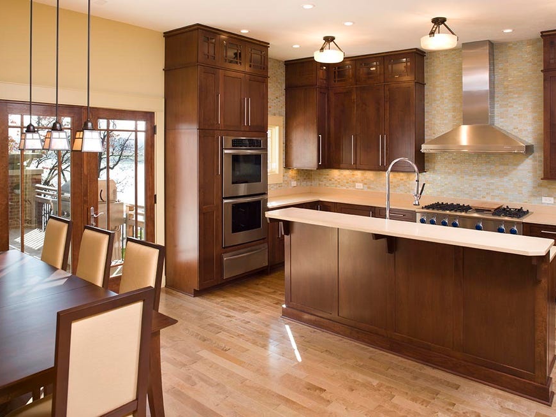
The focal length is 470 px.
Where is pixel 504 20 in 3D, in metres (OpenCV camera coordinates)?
(2.19, -1.82, 4.51)

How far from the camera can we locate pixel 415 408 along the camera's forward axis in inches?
112

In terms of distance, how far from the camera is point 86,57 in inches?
178

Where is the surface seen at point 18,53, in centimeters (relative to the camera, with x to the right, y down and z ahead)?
(-222, -133, 409)

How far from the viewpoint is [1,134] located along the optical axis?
4003 mm

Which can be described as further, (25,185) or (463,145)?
(463,145)

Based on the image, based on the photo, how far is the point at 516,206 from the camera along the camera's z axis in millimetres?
5398

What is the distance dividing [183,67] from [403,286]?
3.20 meters

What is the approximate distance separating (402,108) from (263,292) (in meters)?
2.89

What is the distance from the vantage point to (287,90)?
21.9 feet

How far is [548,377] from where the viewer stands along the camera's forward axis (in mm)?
2921

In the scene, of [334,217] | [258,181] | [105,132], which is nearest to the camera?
[334,217]

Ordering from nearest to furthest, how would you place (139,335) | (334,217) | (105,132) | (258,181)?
(139,335) → (334,217) → (105,132) → (258,181)

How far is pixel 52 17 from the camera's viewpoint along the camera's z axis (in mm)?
4288

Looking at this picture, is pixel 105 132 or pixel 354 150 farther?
pixel 354 150

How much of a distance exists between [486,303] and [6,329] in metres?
2.79

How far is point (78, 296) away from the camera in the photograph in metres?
2.58

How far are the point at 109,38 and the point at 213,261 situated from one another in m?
2.50

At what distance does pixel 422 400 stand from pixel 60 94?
154 inches

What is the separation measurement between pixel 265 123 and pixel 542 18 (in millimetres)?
3050

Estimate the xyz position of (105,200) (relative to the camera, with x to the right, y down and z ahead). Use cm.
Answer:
(-174, -8, 480)

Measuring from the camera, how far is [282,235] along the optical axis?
6.19 m

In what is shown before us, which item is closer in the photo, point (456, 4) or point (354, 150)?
point (456, 4)
